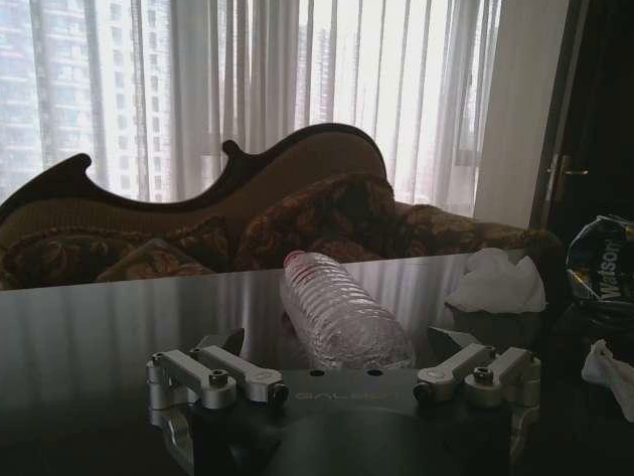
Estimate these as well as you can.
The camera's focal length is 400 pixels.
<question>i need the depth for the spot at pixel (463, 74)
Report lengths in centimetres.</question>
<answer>Looks like 284.1 cm.</answer>
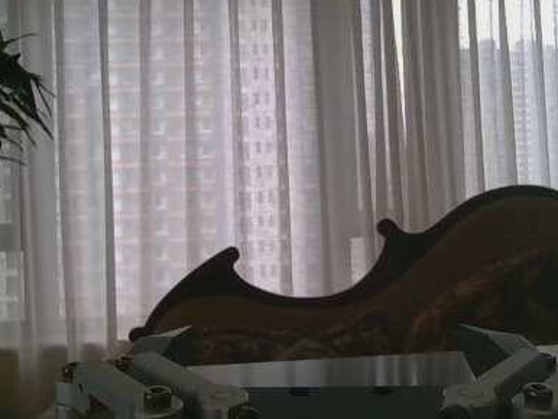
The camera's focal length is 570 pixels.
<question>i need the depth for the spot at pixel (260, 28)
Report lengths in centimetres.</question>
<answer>Looks like 254.7 cm.</answer>
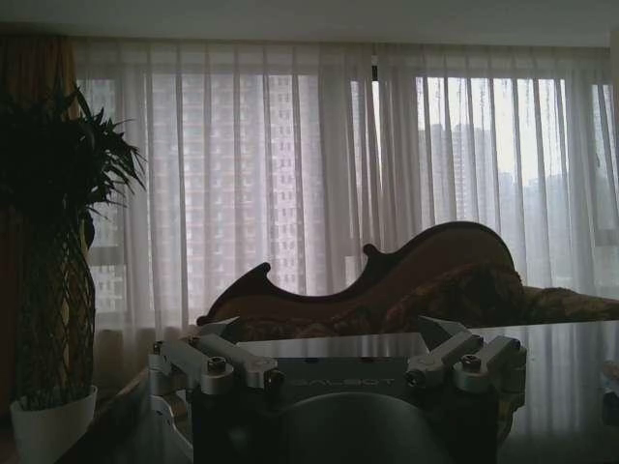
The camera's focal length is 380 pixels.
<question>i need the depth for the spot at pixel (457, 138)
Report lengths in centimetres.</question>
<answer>Looks like 269.1 cm.</answer>
